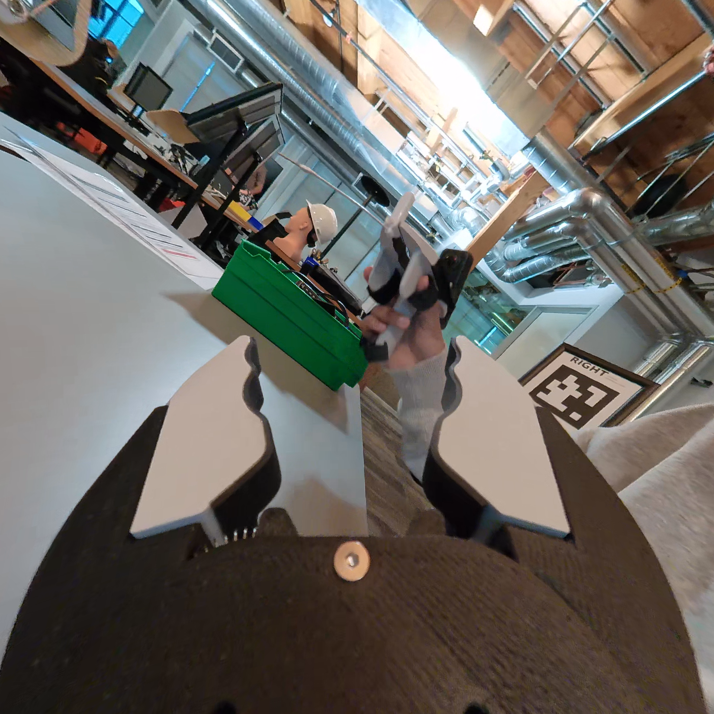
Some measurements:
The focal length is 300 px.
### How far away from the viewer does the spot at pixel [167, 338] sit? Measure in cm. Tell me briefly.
I'd say 28.7cm.

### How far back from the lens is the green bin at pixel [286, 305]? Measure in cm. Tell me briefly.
Looks like 48.9cm.

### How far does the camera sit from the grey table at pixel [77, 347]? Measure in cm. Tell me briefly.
The camera is 19.9cm from the grey table at pixel [77, 347].

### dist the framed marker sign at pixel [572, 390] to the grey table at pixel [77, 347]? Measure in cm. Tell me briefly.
About 99.7cm.

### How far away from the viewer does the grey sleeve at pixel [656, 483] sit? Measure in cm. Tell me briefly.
Looks like 26.3cm.

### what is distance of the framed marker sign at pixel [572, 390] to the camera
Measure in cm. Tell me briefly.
81.9cm from the camera.

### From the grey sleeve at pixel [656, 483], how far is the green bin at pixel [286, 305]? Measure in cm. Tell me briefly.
Around 48.2cm, point to point.

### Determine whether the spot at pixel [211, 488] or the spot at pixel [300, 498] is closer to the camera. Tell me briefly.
The spot at pixel [211, 488] is nearer the lens.

